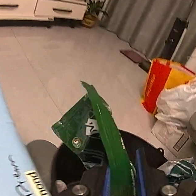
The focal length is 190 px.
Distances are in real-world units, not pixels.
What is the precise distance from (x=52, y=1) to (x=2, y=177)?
187.1cm

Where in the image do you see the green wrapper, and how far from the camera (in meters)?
(114, 154), 0.107 meters

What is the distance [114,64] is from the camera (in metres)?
1.709

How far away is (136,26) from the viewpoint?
225.7cm

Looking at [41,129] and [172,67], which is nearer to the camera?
[41,129]

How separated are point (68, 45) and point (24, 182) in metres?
1.608

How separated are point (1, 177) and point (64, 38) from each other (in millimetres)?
1778

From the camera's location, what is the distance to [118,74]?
5.131 ft

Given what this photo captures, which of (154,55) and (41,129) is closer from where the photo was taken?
(41,129)

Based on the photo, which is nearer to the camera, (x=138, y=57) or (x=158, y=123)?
(x=158, y=123)

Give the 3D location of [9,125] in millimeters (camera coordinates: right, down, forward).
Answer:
(-147, 43, 285)

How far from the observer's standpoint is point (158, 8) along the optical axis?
1957 millimetres

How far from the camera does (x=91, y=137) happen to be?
12.4 centimetres

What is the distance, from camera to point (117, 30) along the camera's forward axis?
2496 mm

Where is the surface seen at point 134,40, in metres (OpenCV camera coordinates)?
(0.451, -0.747, 2.323)

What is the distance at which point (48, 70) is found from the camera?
126.4 centimetres

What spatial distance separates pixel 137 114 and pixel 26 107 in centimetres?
68.0

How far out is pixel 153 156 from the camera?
345mm
